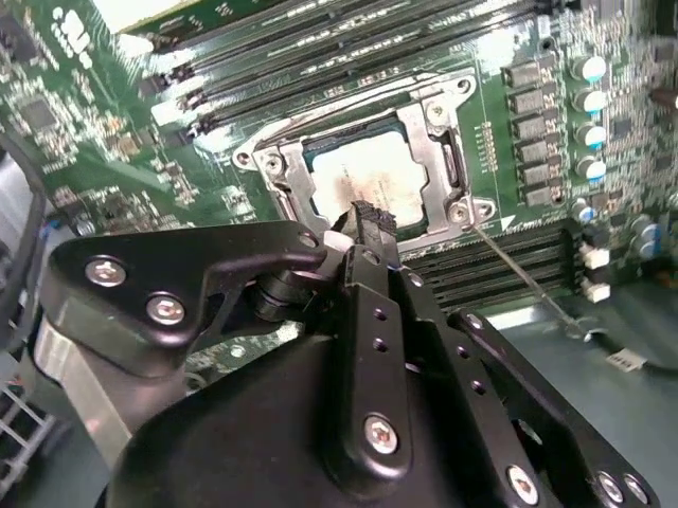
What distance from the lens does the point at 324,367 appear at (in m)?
0.08

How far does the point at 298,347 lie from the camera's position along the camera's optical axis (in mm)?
81

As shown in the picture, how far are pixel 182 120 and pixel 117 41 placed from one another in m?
0.04

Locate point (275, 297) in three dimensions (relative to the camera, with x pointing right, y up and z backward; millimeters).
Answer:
(-16, -12, -107)

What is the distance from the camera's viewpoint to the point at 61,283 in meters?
0.06

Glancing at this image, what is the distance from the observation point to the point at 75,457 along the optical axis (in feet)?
0.78

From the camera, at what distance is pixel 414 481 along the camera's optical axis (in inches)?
2.58

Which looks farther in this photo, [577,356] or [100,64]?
[577,356]

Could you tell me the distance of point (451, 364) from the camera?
0.09m

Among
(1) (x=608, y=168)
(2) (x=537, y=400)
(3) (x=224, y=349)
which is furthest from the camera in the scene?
(3) (x=224, y=349)

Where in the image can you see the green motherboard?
[96, 139]

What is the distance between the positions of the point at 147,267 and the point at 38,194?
0.14m

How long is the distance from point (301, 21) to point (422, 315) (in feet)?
0.37

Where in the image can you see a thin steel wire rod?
(509, 260)

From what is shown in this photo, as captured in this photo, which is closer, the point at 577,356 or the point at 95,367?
the point at 95,367

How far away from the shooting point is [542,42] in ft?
0.51

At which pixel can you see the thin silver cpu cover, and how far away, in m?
(436, 148), 0.169 m

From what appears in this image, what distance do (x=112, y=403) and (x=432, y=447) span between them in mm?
53

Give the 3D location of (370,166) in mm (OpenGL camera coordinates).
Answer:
(14, 35, -173)

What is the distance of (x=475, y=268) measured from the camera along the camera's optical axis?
20.5 centimetres
